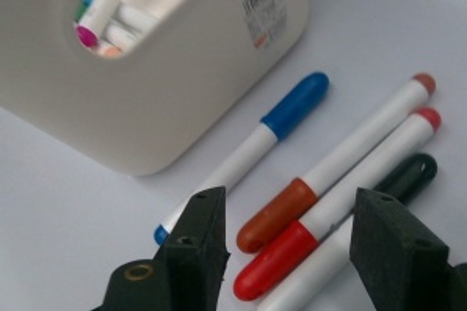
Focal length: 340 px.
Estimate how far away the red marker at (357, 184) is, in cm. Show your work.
Real size: about 13.6 cm
Edge pixels: (238, 297), (434, 112)
Size in pixels = sqrt((434 - 238)^2 + (297 - 112)^2) = 270 px
Distance from the camera = focal length * real size / size in pixels = 340 * 13.6 / 270 = 17.1 cm
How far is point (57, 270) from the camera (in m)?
0.215
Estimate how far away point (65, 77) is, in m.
0.131
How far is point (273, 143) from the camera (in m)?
0.198
